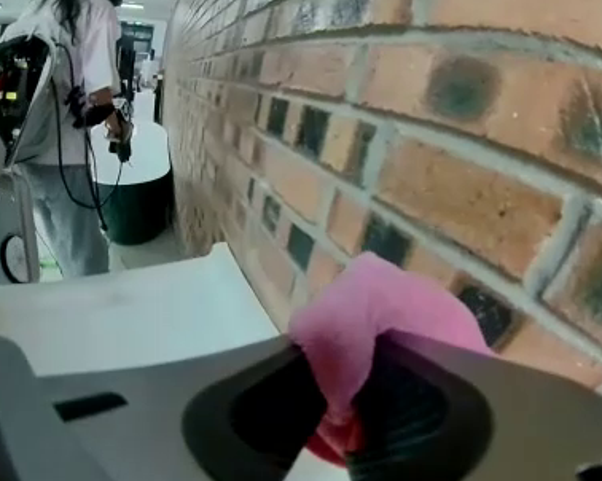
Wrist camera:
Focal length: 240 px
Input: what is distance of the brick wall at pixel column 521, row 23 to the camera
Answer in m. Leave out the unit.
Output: 0.056
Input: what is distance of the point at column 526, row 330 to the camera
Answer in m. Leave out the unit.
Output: 0.092
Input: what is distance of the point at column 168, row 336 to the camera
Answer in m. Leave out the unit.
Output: 0.384
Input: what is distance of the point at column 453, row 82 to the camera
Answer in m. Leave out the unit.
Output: 0.098
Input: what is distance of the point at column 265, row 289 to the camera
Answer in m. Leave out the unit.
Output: 0.380
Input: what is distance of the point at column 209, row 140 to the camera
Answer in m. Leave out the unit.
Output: 0.565
